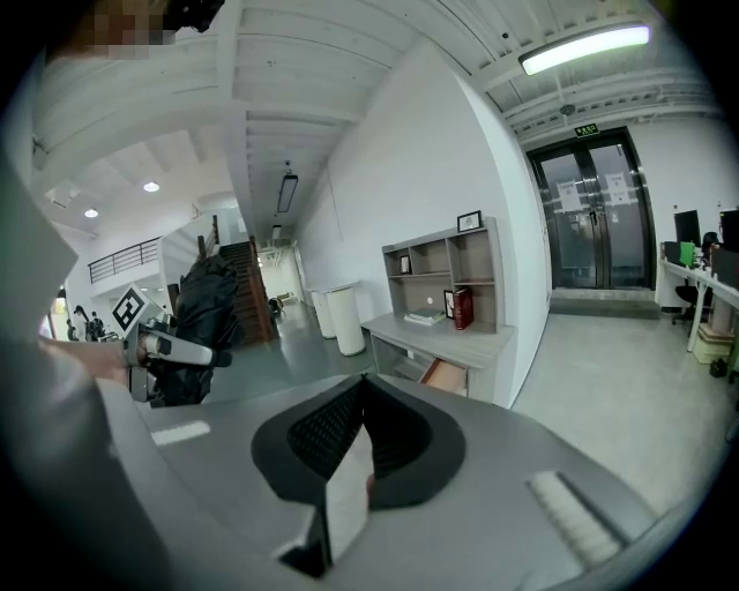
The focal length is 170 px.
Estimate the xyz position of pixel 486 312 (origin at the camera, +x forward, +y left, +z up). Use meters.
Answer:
(0.974, -0.752, -0.122)

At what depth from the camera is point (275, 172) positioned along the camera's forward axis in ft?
6.95

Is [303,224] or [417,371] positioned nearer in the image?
[417,371]

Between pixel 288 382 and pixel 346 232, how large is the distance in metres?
1.84

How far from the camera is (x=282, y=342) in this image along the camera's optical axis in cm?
252.3

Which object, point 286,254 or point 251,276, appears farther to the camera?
point 286,254

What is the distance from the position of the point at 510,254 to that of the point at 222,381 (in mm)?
2865

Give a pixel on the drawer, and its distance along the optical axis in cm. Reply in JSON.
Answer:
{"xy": [445, 374], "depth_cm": 83.6}

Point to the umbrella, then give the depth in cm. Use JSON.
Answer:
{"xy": [204, 309], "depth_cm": 19.5}

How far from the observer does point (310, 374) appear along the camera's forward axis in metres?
1.57

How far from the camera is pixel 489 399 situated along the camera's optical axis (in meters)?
0.85

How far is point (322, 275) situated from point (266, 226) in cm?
236.7

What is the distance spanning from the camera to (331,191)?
2233 millimetres

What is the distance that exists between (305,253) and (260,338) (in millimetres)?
2268

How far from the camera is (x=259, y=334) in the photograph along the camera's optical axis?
267.1 cm

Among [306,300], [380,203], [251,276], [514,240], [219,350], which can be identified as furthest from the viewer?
[306,300]

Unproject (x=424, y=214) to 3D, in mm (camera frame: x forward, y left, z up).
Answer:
(1177, -414, 576)

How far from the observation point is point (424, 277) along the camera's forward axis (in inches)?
52.95

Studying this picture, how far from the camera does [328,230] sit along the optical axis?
2638mm
